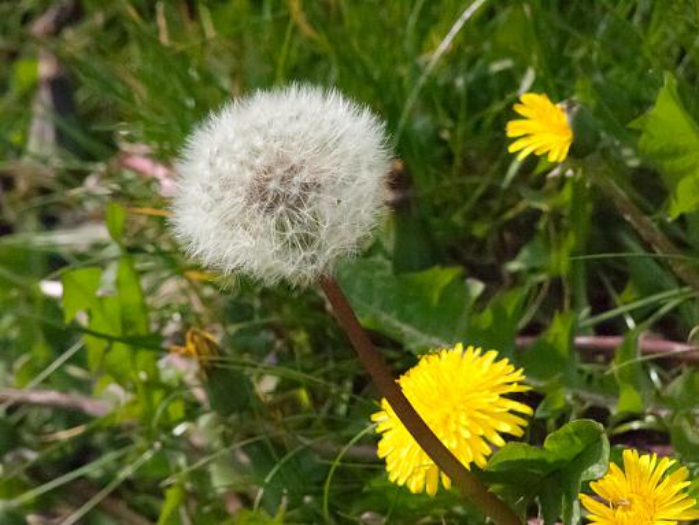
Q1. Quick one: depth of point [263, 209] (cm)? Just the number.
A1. 31.1

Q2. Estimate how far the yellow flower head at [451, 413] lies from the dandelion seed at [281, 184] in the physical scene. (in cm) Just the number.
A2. 6.1

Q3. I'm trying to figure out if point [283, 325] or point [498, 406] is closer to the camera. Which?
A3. point [498, 406]

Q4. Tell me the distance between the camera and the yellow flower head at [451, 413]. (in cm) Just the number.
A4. 32.4

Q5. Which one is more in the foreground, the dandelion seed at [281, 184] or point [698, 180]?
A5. dandelion seed at [281, 184]

